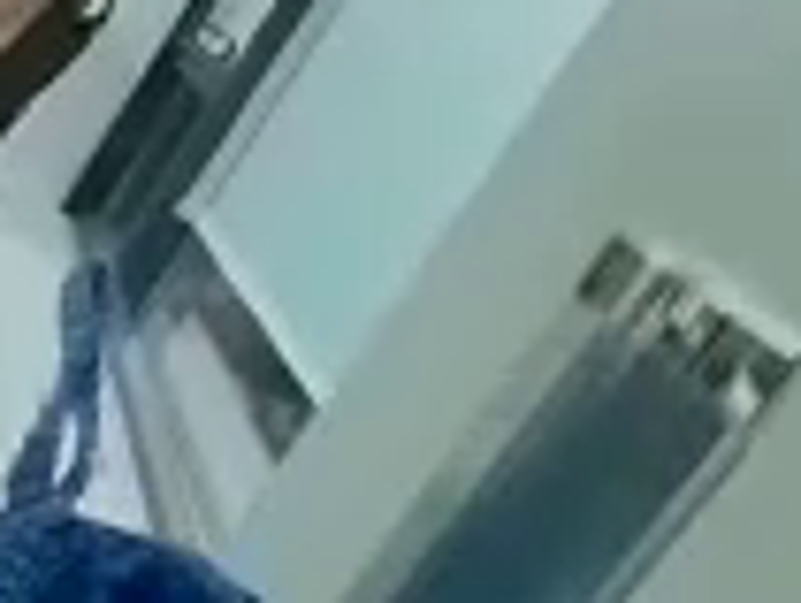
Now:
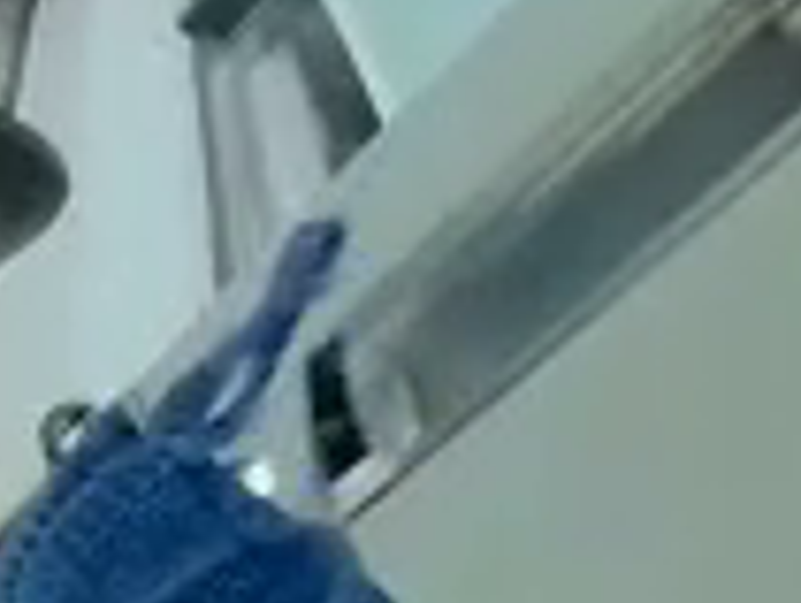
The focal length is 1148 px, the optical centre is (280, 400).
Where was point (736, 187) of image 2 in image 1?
[650, 562]
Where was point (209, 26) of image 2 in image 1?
[115, 310]
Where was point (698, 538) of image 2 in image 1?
out of view
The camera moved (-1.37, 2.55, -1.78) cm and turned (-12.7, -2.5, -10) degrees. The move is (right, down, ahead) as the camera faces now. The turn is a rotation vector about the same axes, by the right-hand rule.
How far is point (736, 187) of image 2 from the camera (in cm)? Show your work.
Same point in image 1: (650, 562)
Lens distortion: too large to triangulate
Estimated depth ≈ 14.1 cm
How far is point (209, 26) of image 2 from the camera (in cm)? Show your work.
Same point in image 1: (115, 310)
Lens distortion: too large to triangulate
Estimated depth ≈ 287.8 cm
